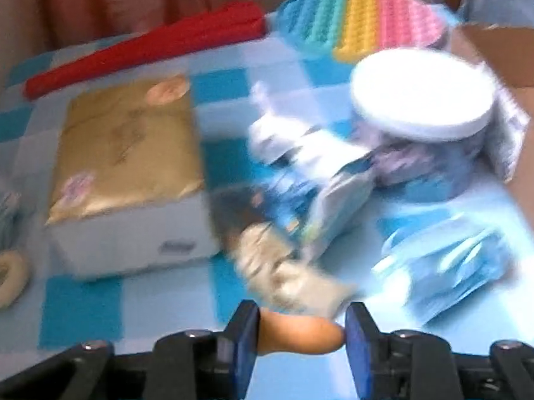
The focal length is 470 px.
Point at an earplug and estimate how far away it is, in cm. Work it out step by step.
Position in the image: (282, 333)
Edge pixels: (300, 353), (302, 315)
Size in pixels = sqrt((302 - 300)^2 + (353 - 315)^2) = 38 px
Physical size ≈ 1.3 cm
Depth = focal length * physical size / size in pixels = 470 * 1.3 / 38 = 16.1 cm
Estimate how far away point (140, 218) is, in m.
0.26
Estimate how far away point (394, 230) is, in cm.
31.6
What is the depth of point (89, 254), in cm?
26.6
